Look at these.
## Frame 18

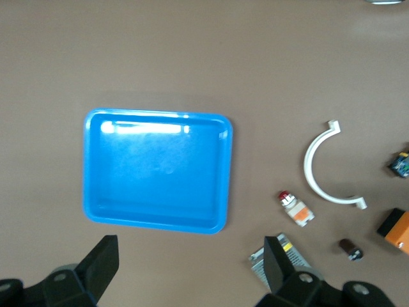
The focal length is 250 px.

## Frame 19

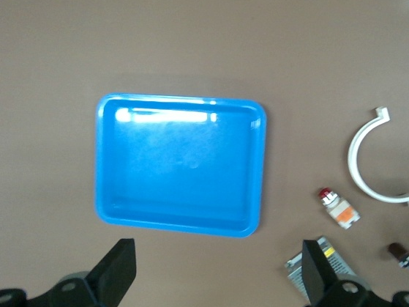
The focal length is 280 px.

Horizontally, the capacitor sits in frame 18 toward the right.
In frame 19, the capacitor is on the right.
